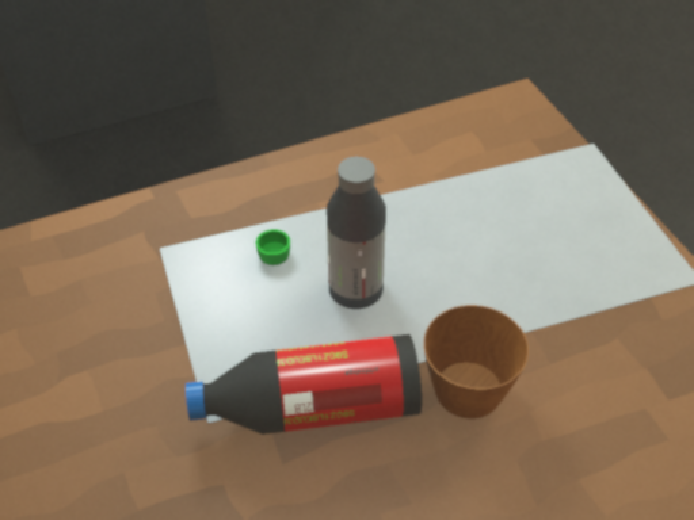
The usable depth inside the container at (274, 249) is 1.4 centimetres.
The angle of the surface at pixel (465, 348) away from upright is 14 deg.
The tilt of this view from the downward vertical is 42 deg.
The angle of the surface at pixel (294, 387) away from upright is 57 deg.
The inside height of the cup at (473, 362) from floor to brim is 6.1 centimetres.
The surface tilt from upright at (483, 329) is 12 deg.
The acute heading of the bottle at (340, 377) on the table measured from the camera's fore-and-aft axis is 82 deg.
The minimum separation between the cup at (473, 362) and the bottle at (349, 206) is 8.0 centimetres.
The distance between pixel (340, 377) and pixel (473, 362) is 13.8 centimetres.
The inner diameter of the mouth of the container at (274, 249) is 2.8 centimetres.
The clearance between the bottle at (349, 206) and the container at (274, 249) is 4.6 centimetres.
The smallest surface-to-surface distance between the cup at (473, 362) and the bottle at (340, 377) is 0.7 centimetres.
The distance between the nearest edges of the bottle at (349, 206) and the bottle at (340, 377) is 6.6 centimetres.
